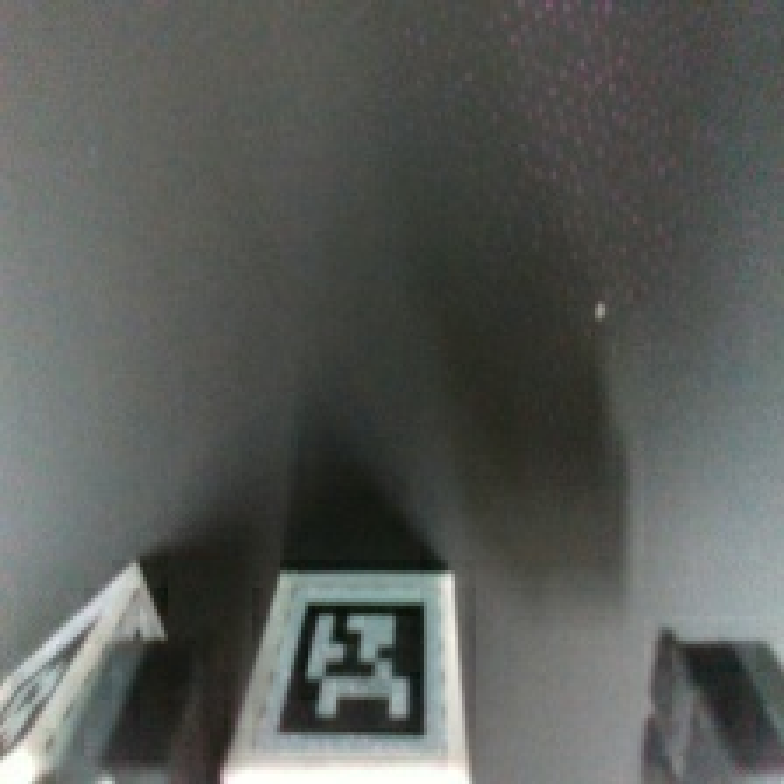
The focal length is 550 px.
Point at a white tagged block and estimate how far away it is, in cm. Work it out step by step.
Location: (355, 677)
Edge pixels: (253, 677), (460, 677)
Span in pixels = 460 - 253 = 207 px
Actual span ≈ 2.9 cm
Distance from the camera = focal length × actual span / span in pixels = 550 × 2.9 / 207 = 7.7 cm
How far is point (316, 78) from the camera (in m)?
0.084
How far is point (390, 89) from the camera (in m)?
0.084
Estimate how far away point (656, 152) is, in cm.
8.4
